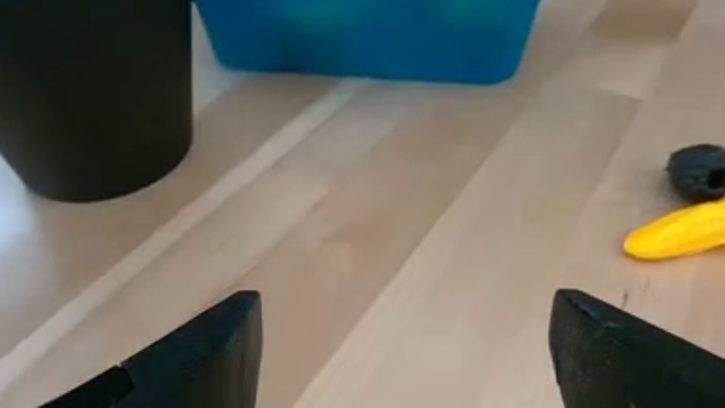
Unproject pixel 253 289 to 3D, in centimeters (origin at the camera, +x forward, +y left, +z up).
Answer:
(22.1, 4.0, -3.1)

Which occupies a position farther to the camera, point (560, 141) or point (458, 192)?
point (560, 141)

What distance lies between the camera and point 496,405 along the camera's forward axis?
0.185m

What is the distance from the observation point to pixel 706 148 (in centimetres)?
24.4

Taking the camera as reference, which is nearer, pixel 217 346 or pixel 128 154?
pixel 217 346

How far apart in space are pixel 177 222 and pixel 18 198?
77 mm

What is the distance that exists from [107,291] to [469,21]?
0.664 ft

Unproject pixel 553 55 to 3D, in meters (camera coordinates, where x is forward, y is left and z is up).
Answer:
(0.345, -0.105, 0.082)

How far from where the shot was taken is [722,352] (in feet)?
0.652

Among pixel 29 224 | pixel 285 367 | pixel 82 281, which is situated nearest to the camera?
pixel 285 367

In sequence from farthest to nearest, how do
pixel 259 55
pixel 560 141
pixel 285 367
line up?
1. pixel 259 55
2. pixel 560 141
3. pixel 285 367

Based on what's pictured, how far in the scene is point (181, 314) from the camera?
0.212 metres

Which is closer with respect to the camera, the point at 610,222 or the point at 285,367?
the point at 285,367

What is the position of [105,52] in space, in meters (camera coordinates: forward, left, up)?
(0.217, 0.092, 0.054)

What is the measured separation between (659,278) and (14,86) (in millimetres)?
239

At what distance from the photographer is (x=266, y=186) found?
26.4cm

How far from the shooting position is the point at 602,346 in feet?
0.278

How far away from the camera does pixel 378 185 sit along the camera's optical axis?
0.264 meters

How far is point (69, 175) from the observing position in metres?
0.248

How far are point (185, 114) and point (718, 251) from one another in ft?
0.731

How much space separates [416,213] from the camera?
0.819 ft

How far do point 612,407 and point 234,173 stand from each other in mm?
216

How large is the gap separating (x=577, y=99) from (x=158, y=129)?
20.2 cm
